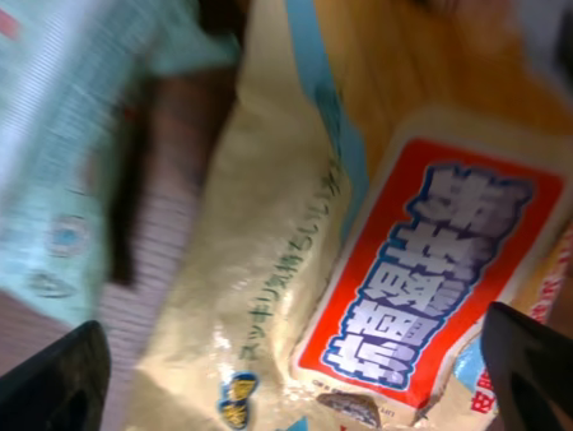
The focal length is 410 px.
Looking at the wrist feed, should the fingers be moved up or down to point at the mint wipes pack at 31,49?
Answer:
up
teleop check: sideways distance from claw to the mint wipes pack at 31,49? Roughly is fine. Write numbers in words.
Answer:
left: sixty-two millimetres
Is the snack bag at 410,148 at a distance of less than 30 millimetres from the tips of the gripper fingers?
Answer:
no
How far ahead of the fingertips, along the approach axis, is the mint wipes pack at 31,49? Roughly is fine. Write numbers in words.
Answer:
thirty-five millimetres
